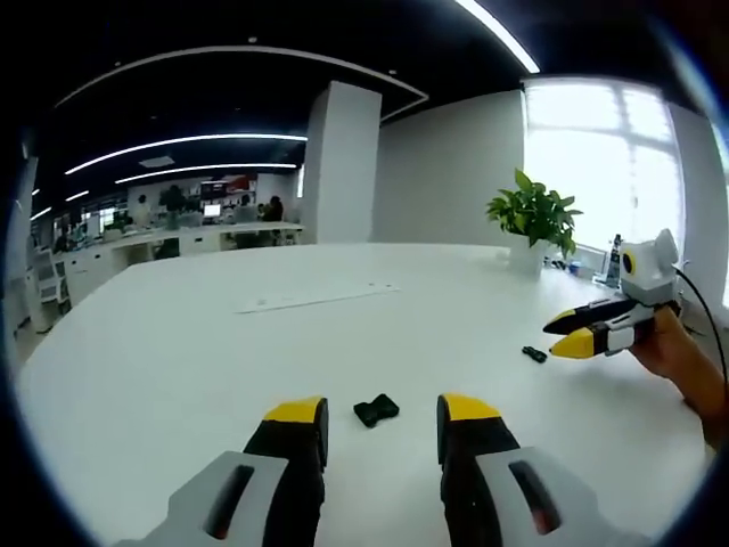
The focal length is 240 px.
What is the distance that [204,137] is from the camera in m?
2.909

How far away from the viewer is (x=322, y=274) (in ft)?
1.636

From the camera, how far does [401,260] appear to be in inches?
27.33

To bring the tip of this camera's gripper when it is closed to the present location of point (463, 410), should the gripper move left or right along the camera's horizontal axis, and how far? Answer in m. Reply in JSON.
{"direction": "right", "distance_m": 0.040}

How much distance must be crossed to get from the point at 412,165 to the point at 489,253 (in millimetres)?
2461

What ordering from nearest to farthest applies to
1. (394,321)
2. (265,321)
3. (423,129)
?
(265,321), (394,321), (423,129)

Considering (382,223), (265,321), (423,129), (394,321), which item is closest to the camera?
(265,321)

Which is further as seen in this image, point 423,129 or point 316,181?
point 423,129

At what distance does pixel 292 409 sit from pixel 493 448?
0.077 meters

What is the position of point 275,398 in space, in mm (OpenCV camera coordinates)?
(-75, 83, 158)

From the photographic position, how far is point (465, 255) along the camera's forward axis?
894 mm

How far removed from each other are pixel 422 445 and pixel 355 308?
0.227 meters

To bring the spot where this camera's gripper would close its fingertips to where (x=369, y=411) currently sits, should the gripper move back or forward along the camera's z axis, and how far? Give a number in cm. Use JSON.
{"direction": "forward", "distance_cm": 2.6}

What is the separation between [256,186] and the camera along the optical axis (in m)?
4.395

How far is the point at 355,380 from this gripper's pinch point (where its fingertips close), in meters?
0.073

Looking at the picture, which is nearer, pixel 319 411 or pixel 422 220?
pixel 319 411

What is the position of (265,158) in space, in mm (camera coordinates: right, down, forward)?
(-2301, -2699, 4195)

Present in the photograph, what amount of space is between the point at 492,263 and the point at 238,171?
5238 mm

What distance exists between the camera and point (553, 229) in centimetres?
64.5

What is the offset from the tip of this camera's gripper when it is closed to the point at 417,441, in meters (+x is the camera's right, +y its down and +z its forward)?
(0.030, 0.049, 0.007)

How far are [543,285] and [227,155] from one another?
5.464m

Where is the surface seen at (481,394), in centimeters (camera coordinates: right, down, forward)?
(8.9, 9.0, 17.5)

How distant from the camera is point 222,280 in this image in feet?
1.346

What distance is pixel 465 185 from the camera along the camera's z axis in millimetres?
2386

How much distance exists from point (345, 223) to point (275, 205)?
1.727 meters

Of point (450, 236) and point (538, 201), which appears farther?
point (450, 236)

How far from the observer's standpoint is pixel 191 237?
162.4 cm
